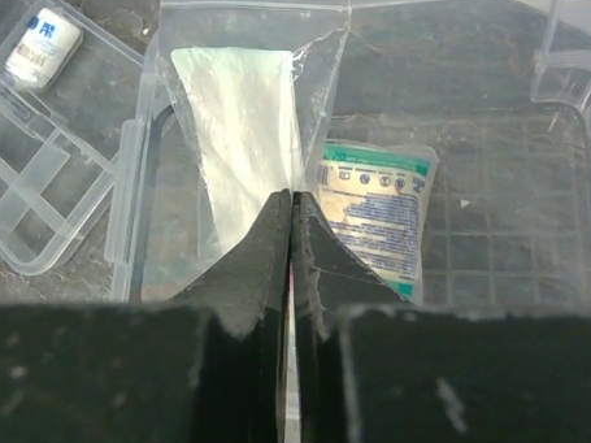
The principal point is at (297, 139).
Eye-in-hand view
where is the white bottle relative to the camera? answer as x, y, z in mm, using x right, y down, z forward. (-178, -65, 397)
